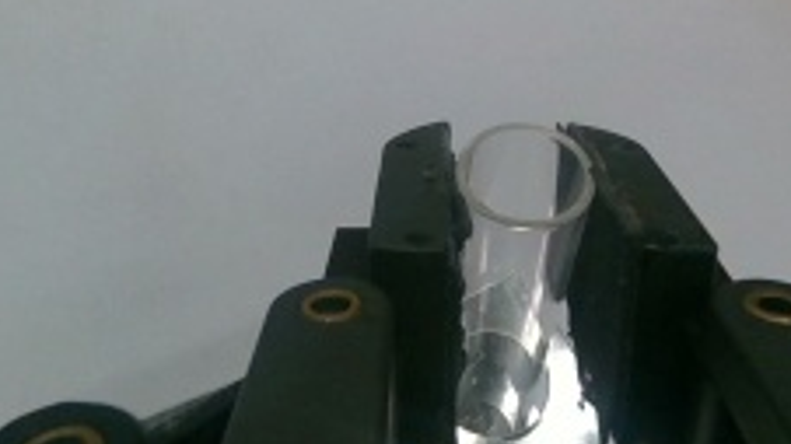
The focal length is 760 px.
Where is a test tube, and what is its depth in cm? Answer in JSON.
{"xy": [526, 187], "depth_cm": 10.4}
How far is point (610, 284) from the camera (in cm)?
8.3
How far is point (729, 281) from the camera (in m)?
0.081
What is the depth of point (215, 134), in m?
0.245
